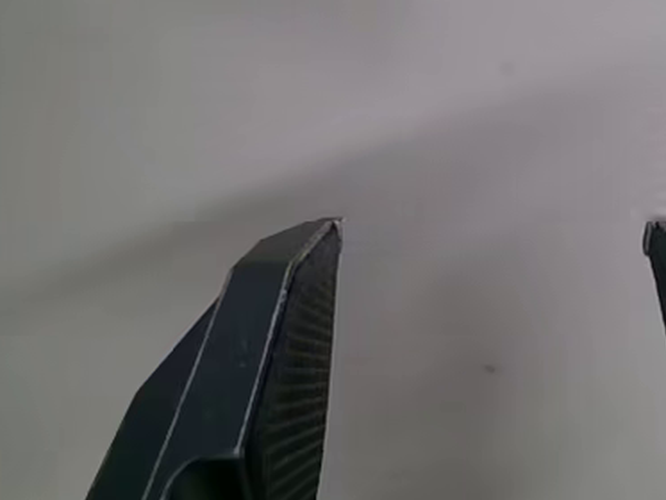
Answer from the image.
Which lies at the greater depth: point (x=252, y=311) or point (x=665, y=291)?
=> point (x=665, y=291)
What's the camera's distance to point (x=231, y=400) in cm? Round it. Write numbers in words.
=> six centimetres
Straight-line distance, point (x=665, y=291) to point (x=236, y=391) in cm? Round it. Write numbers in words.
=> six centimetres
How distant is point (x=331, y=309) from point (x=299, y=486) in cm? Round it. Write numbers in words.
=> three centimetres
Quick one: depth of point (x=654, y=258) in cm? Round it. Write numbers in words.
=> ten centimetres
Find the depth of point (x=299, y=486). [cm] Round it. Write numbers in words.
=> seven centimetres
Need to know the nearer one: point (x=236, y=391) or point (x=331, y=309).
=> point (x=236, y=391)
